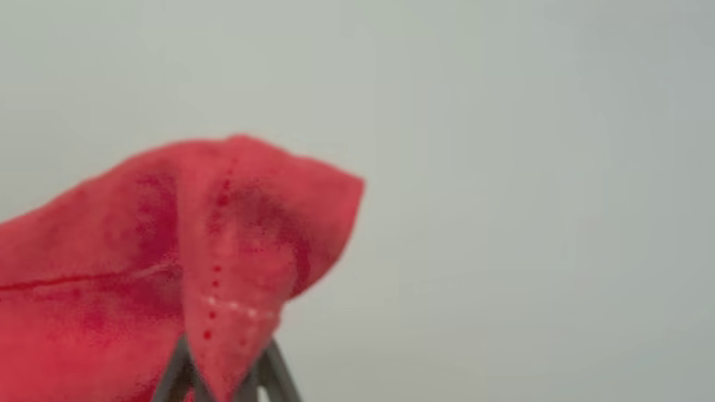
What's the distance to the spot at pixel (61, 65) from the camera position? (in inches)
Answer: 18.0 inches from the camera.
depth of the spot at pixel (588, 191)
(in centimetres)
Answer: The camera is 40.1 centimetres from the spot at pixel (588, 191).
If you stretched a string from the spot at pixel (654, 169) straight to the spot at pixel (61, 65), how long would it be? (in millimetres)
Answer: Approximately 369 millimetres.
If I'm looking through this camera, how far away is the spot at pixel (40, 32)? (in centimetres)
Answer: Depth: 45.5 centimetres.
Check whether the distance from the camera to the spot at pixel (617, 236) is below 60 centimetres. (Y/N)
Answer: Y.
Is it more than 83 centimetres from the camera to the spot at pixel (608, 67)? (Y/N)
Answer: N.
